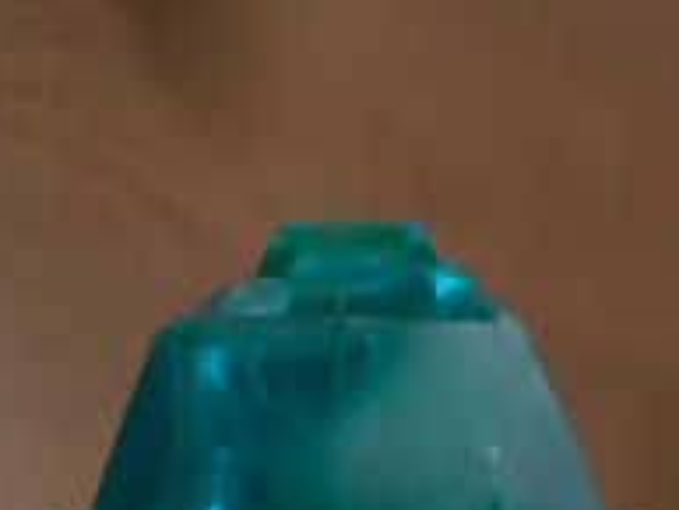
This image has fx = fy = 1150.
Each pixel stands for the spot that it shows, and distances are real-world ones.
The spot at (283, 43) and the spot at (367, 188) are 7 cm apart.
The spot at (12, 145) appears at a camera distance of 40 cm.
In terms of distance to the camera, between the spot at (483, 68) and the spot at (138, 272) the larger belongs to the spot at (483, 68).
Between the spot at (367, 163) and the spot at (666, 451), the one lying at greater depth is the spot at (666, 451).
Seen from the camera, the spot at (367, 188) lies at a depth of 47 cm.
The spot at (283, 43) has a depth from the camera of 46 cm.
